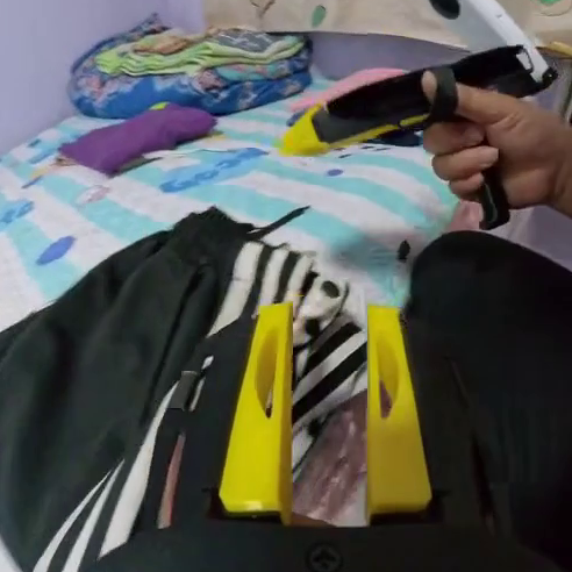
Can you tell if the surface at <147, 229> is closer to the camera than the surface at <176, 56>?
yes
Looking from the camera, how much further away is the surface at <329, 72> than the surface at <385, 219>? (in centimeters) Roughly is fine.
100
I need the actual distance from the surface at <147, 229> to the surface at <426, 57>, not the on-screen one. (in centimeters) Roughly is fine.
148
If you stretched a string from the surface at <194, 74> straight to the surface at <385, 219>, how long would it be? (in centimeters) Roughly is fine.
116
